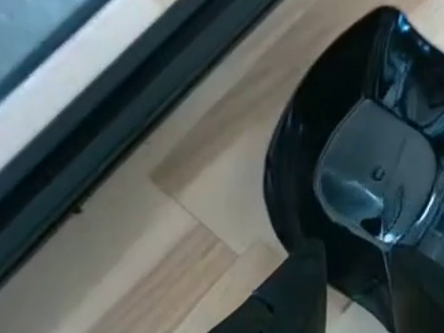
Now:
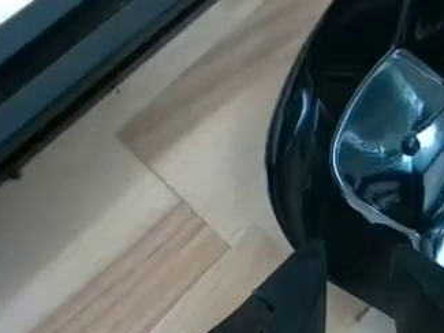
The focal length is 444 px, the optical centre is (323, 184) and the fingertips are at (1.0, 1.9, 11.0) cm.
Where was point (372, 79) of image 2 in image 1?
[345, 126]
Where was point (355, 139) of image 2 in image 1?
[334, 171]
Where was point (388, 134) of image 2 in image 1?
[360, 166]
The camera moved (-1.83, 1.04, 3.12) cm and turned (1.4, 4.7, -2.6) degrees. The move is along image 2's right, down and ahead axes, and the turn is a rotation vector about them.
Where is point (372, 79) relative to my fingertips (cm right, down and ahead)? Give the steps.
Same point in image 1: (345, 126)
Lens distortion: small
With the camera's turn undone = (345, 126) rotated by (-1.4, -4.7, 2.6) degrees = (311, 137)
Shift in x = 311 - 372 = -61 px
Pixels from centre = 311 - 323 = -12 px
Depth = (focal length * move right - pixels from centre * move ahead) / shift = (444 * (-1.83) - (-12) * 3.12) / (-61) = (-812.52 - (-37.44)) / (-61) = -775.08 / (-61) = 12.7 cm
Right of the camera = (x - centre x) * depth / focal length = (372 - 323) * 12.7 / 444 = 1.4 cm
Down from the camera = (y - centre y) * depth / focal length = (79 - 184) * 12.7 / 444 = -3.0 cm
Offset = (right, down, depth) - fingertips = (1.4, -3.0, 12.7) - (1.0, 1.9, 11.0) = (0.4, -4.9, 1.7) cm
Between the fingers? no
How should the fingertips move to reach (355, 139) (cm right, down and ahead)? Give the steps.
Same point in image 1: (334, 171)
Lens distortion: small
With the camera's turn undone = (334, 171) rotated by (-1.4, -4.7, 2.6) degrees = (298, 182)
Shift in x = 298 - 355 = -57 px
Pixels from centre = 298 - 323 = -25 px
Depth = (focal length * move right - pixels from centre * move ahead) / shift = (444 * (-1.83) - (-25) * 3.12) / (-57) = (-812.52 - (-78)) / (-57) = -734.52 / (-57) = 12.9 cm
Right of the camera = (x - centre x) * depth / focal length = (355 - 323) * 12.9 / 444 = 0.9 cm
Down from the camera = (y - centre y) * depth / focal length = (139 - 184) * 12.9 / 444 = -1.3 cm
Offset = (right, down, depth) - fingertips = (0.9, -1.3, 12.9) - (1.0, 1.9, 11.0) = (-0.1, -3.2, 1.9) cm
Between the fingers? no
